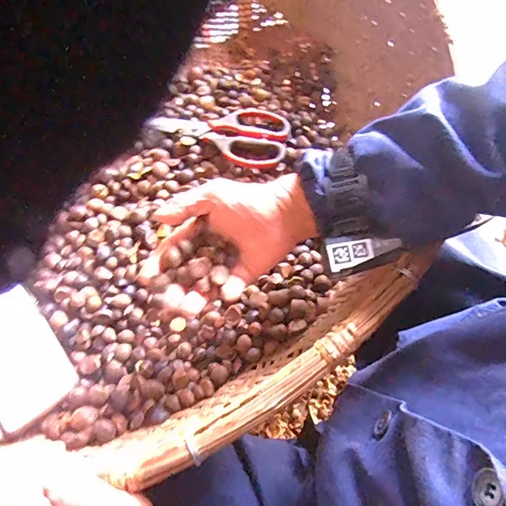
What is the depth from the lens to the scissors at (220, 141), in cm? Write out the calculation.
Edge pixels: (149, 122), (286, 149)
Actual span across the line of sight ≈ 19.1 cm
Span in pixels = √((286 − 149)² + (149 − 122)²) = 140 px
Focal length ≈ 410 px
Distance from the camera = focal length × actual span / span in pixels = 410 × 19.1 / 140 = 55.9 cm
